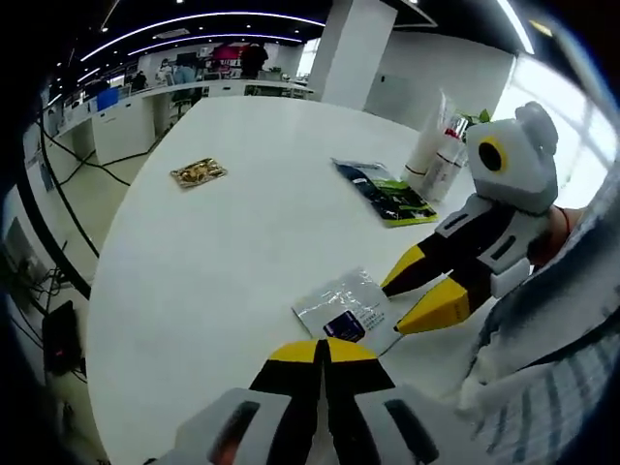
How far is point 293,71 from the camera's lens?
3461 mm

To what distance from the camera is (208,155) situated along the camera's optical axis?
245 millimetres

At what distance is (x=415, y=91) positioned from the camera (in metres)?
2.128

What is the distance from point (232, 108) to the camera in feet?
1.599

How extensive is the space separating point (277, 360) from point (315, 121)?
1.867 ft

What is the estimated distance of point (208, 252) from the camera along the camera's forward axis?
0.462ft

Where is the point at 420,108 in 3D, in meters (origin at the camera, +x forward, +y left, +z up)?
(2.155, -1.443, 1.943)

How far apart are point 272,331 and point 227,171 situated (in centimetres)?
19.8

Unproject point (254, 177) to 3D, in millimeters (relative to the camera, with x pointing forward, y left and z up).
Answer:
(226, 77, 80)

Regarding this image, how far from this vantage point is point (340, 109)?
80.2 centimetres

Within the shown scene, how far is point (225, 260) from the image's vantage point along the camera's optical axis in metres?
0.141

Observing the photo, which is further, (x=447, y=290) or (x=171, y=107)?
(x=171, y=107)

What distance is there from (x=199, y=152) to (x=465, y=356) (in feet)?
1.334

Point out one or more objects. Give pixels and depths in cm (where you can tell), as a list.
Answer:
- dark green packet (383, 193): 26.8 cm
- clear sachet (347, 310)
- white table (242, 252): 15.0 cm
- gold sachet (199, 171): 21.2 cm
- plant (478, 119)

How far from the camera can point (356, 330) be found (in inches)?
4.94

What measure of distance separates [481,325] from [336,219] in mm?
196

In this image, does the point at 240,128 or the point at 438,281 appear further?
the point at 240,128
